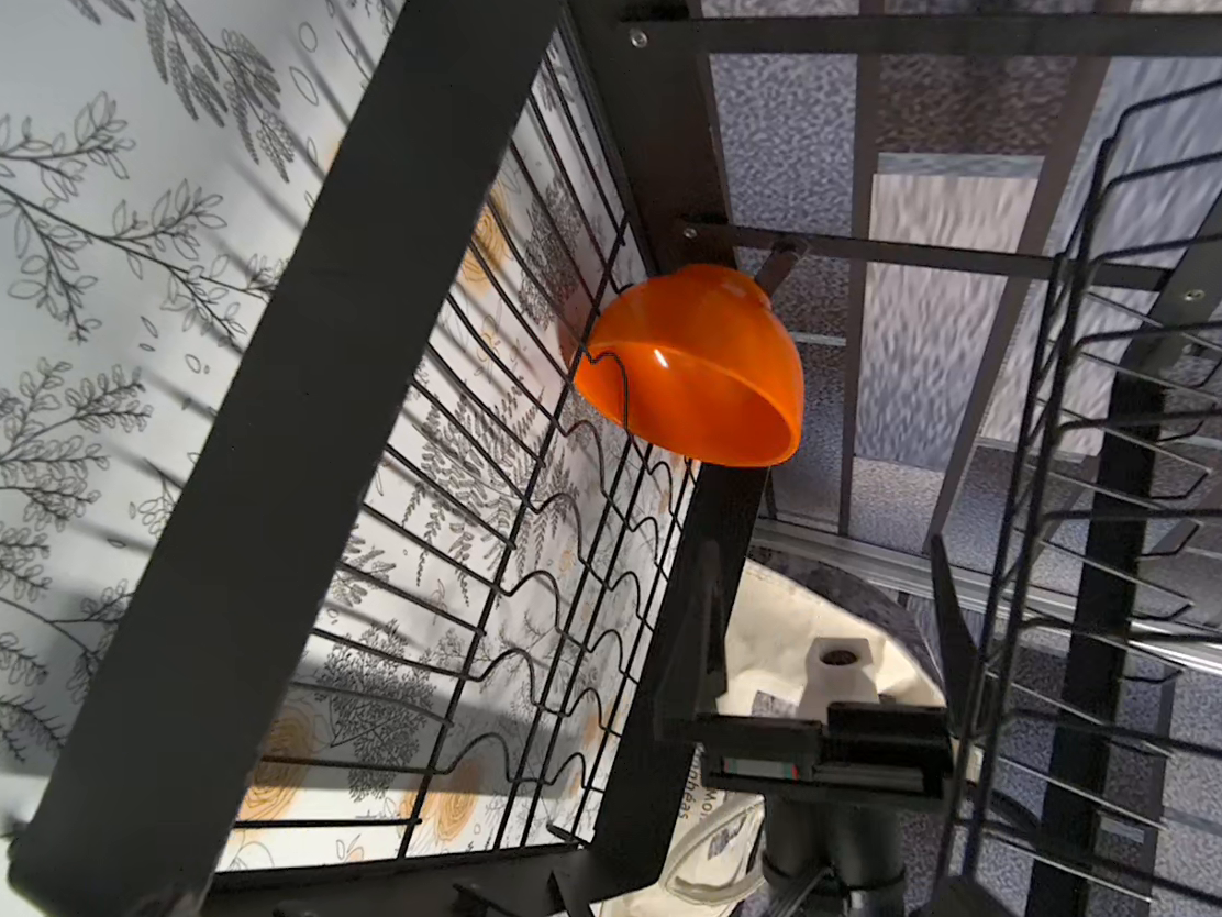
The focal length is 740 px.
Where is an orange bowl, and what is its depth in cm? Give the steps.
Pixel: (687, 347)
Edge pixels: (597, 321), (803, 397)
Apparent size = sqrt((803 - 597)^2 + (397 - 321)^2) = 220 px
Real size: about 9.3 cm
Distance = focal length * real size / apparent size = 740 * 9.3 / 220 = 31.3 cm
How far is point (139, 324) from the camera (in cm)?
17.2
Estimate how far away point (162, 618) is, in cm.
15.5
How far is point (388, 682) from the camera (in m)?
0.29
